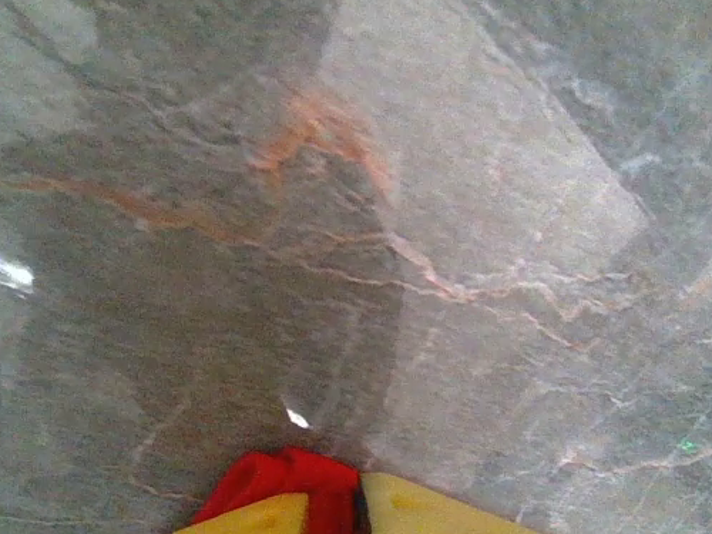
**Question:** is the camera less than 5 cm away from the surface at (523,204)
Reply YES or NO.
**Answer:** NO

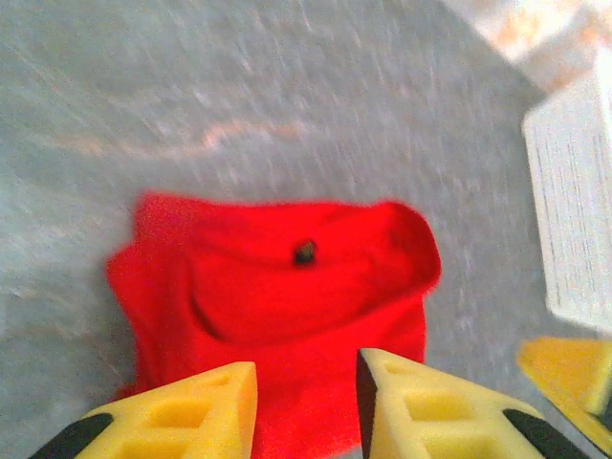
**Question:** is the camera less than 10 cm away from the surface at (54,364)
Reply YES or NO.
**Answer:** NO

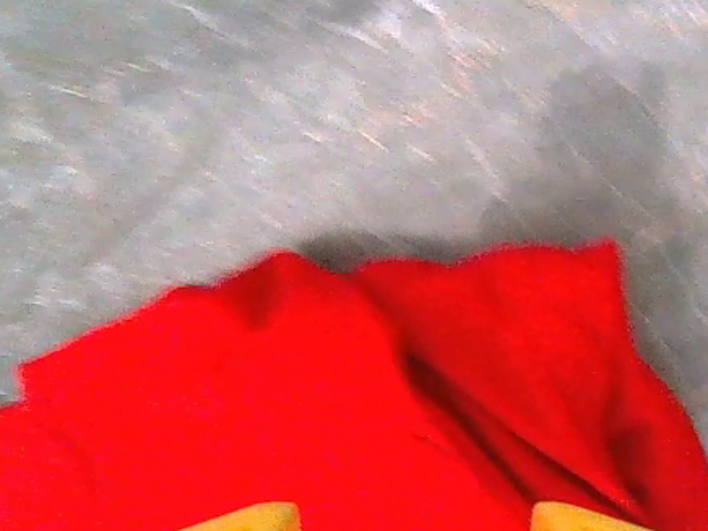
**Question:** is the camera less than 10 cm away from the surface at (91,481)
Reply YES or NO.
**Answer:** NO

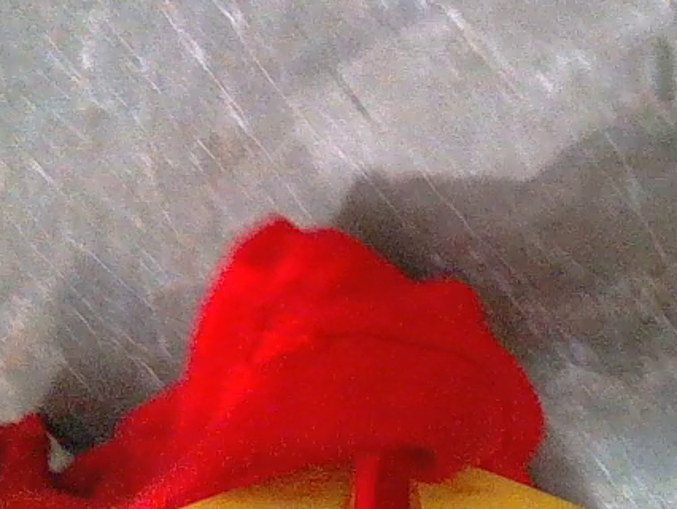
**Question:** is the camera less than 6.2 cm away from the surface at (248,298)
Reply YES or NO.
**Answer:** NO

